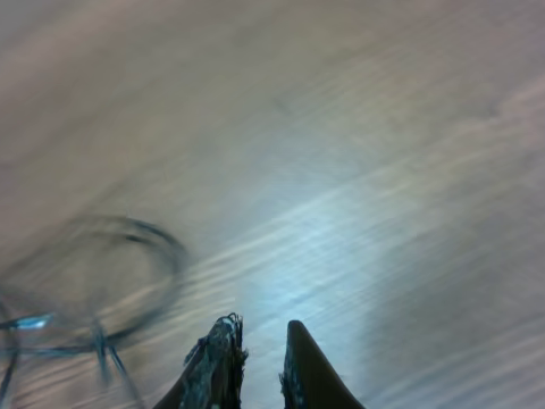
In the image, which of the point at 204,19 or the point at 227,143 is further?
the point at 204,19

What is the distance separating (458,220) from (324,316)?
13.9cm

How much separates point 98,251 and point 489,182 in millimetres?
378

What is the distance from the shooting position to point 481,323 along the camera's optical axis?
29.2cm

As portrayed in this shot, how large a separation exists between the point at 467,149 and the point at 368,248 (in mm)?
120

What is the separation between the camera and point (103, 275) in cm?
37.7

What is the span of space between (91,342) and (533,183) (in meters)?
0.429

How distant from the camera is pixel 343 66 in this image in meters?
0.357

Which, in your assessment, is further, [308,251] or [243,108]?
[243,108]

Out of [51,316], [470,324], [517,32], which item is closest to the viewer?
[470,324]

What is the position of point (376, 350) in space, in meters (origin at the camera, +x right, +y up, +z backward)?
(0.086, -0.121, -0.306)

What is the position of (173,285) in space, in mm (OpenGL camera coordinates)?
(-97, -79, -357)

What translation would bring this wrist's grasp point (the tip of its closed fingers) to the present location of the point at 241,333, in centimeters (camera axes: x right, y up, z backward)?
(-2.7, -8.1, -23.4)

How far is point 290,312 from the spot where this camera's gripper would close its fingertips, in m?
0.241

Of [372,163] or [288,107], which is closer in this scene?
[372,163]

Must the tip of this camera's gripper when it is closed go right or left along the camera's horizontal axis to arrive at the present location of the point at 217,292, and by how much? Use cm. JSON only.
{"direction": "left", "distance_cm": 5.0}

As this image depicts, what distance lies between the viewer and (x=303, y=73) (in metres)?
0.365

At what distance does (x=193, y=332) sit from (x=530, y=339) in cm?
27.9

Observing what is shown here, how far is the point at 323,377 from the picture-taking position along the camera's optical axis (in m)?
0.064

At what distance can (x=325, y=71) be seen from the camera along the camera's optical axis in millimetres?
360

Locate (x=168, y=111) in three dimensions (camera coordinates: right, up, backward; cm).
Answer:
(-11.2, 10.0, -39.4)

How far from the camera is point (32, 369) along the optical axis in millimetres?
376

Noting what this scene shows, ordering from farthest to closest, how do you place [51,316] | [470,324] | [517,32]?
[51,316] > [517,32] > [470,324]

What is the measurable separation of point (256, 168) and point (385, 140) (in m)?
0.123

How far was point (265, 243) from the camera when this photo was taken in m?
0.343

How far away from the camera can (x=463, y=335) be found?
293mm

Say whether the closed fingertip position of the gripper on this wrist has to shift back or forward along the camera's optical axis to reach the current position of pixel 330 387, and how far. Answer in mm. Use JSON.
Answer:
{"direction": "back", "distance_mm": 34}
